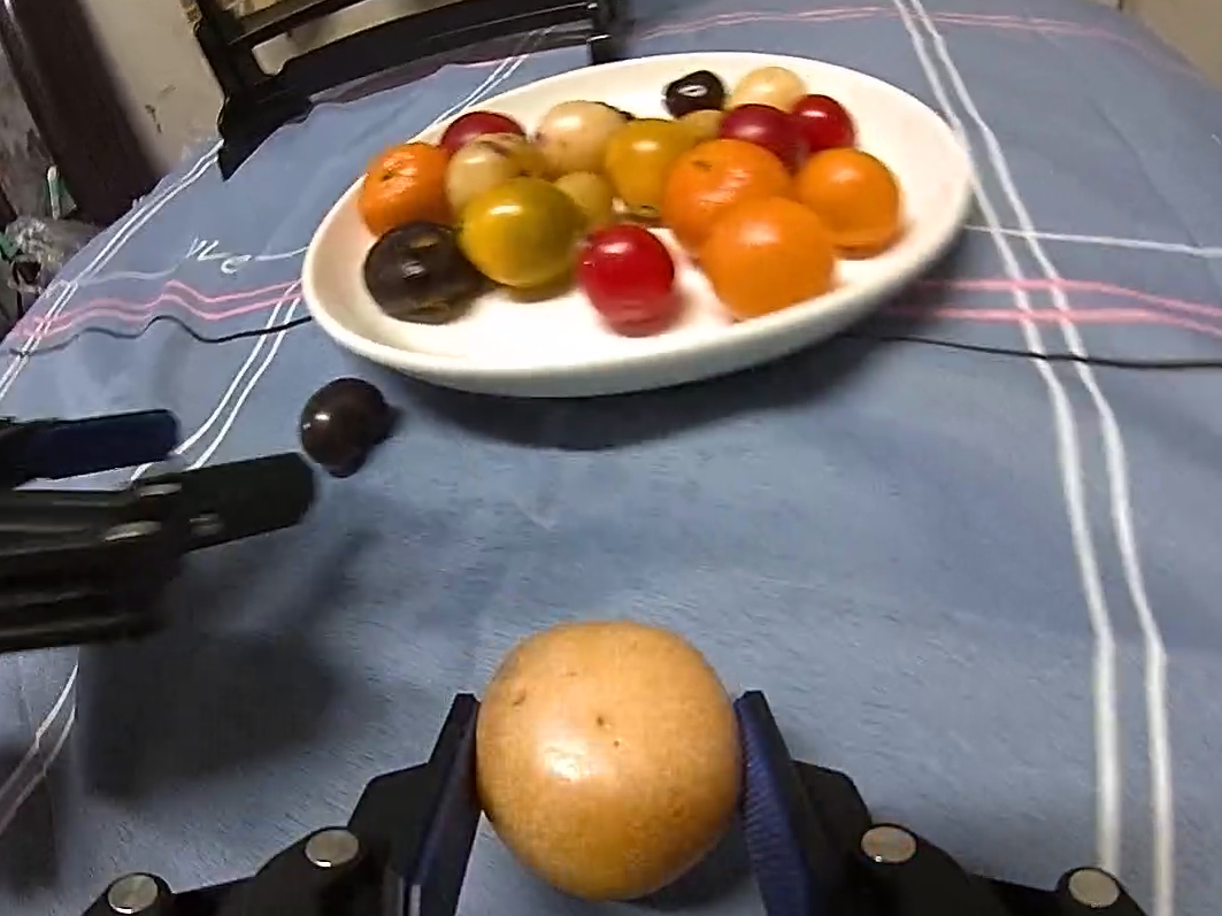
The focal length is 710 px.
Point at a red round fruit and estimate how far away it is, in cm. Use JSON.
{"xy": [625, 268], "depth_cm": 20.0}
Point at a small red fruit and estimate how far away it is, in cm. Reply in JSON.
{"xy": [824, 122], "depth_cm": 23.6}
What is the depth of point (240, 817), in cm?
15.2
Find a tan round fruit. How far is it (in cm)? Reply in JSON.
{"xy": [607, 729], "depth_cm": 9.8}
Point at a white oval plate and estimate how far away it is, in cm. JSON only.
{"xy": [568, 366], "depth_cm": 17.0}
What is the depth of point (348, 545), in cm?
20.0
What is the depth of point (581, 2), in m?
0.429
